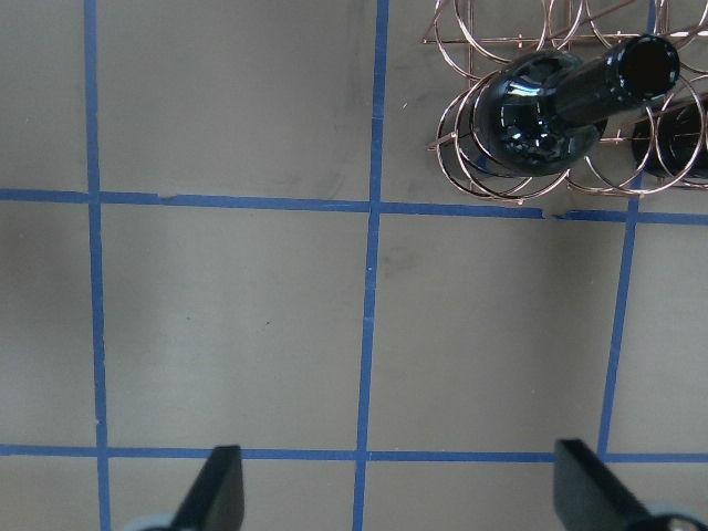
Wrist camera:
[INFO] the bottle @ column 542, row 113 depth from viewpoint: 27.1cm
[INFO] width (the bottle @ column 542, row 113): 5.8cm
